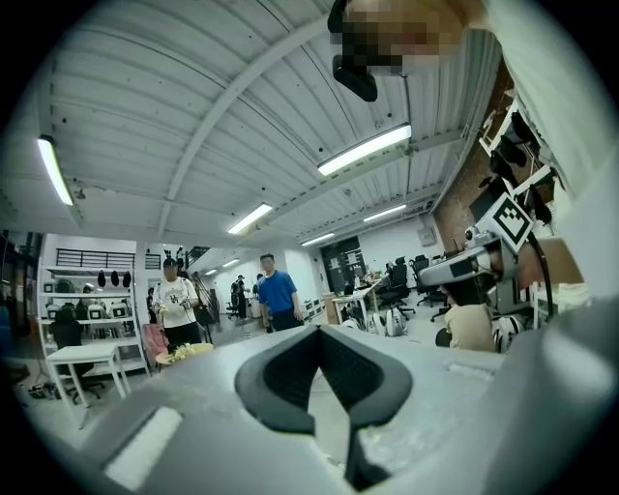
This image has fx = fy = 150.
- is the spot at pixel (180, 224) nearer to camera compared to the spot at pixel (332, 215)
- Yes.
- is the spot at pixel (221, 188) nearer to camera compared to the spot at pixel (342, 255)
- Yes.
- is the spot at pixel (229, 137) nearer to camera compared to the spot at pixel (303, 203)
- Yes.
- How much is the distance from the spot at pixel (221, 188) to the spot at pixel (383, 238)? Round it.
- 4.7 m.
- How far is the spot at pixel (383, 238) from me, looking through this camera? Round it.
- 4.6 m.
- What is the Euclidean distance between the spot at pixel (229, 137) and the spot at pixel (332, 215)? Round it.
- 3.0 m.
